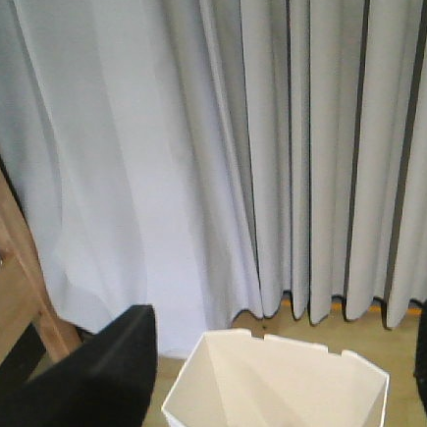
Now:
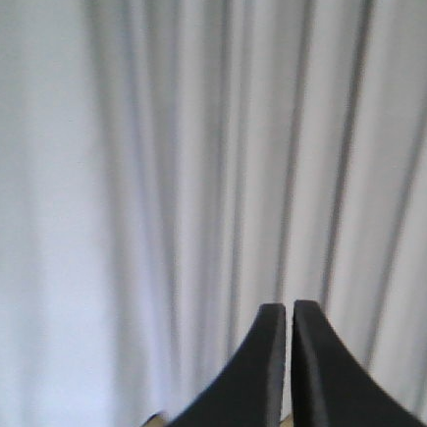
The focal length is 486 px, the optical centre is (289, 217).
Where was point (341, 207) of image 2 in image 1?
[418, 110]
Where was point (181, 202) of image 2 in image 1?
[253, 114]
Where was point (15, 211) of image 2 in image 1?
[102, 130]
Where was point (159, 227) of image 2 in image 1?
[234, 139]
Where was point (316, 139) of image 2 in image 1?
[392, 37]
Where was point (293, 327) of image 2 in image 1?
on the gripper
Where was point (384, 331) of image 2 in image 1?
out of view
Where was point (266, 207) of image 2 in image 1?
[339, 114]
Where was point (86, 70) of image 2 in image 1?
out of view
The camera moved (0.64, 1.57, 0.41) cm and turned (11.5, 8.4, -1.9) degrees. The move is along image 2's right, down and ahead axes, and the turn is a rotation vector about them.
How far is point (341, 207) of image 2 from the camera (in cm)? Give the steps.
Same point in image 1: (418, 110)
Lens distortion: small
With the camera's turn undone = (418, 110) rotated by (-11.5, -8.4, 1.9) degrees = (344, 214)
Shift in y = 214 − 207 = 7 px, too small to triangulate
Depth by eye ≈ 103.4 cm
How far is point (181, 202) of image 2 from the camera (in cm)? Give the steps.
Same point in image 1: (253, 114)
Lens distortion: small
With the camera's turn undone = (253, 114) rotated by (-11.5, -8.4, 1.9) degrees = (183, 210)
Shift in y = 210 − 202 = 8 px, too small to triangulate
Depth by eye ≈ 102.3 cm
